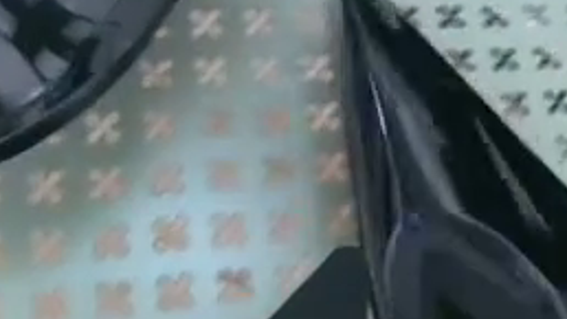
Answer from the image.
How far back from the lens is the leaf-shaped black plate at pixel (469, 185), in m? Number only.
0.124
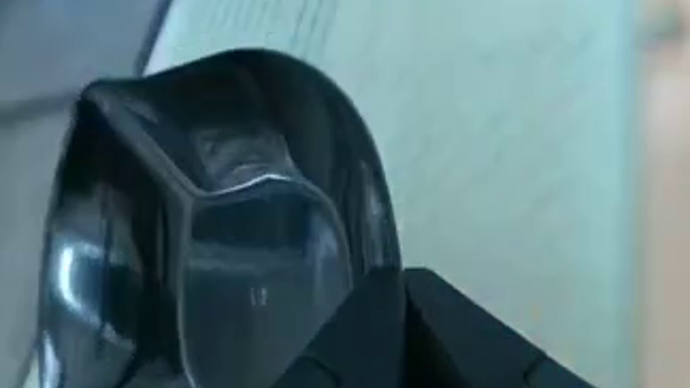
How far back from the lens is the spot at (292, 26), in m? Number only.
0.558
